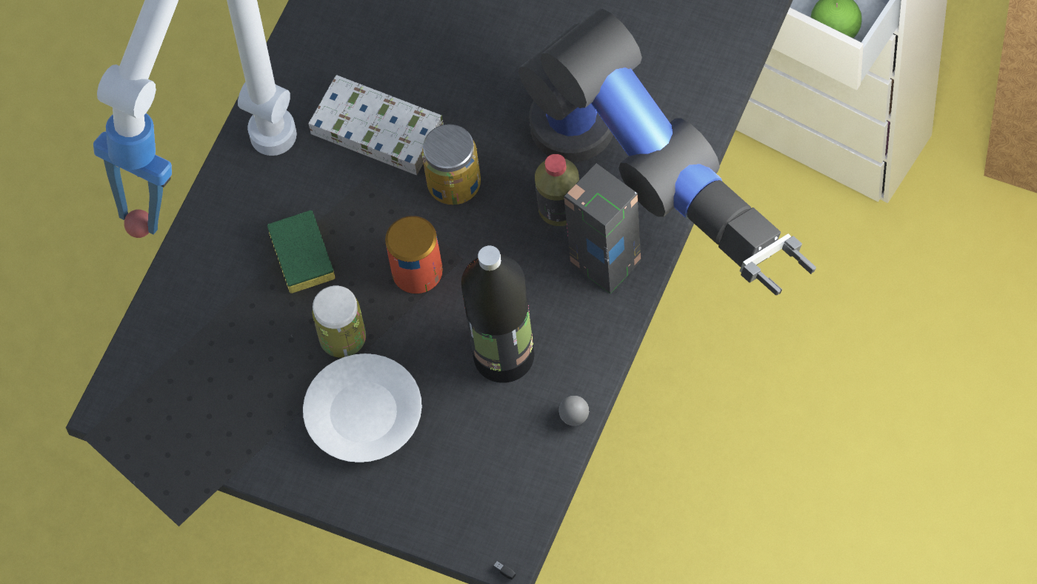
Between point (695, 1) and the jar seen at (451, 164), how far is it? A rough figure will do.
0.5 meters.
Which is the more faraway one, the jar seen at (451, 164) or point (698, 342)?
Point (698, 342).
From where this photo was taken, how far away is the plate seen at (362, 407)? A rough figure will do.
4.5 meters.
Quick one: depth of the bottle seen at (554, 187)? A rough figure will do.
4.5 meters.
